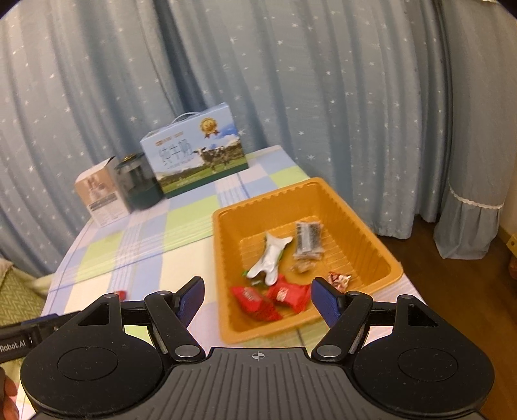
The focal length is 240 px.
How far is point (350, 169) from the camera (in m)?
1.129
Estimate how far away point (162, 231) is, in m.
0.574
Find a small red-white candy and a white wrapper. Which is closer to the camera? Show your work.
Small red-white candy: at (339, 279), depth ≈ 31.4 cm
White wrapper: at (269, 258), depth ≈ 37.3 cm
Depths: 31.4 < 37.3
Closer: small red-white candy
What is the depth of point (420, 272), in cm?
108.2
